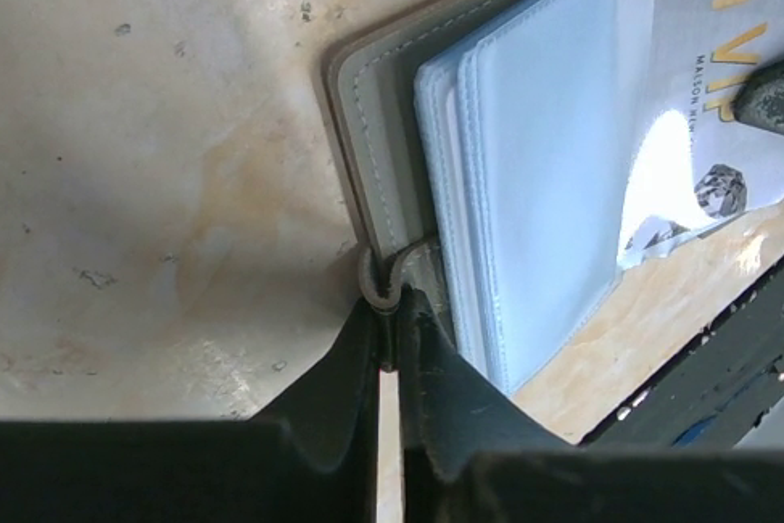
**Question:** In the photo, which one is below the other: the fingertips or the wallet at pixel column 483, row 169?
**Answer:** the fingertips

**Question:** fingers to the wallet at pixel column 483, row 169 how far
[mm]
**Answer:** ~37 millimeters

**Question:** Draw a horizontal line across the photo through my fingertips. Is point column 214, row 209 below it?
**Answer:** no

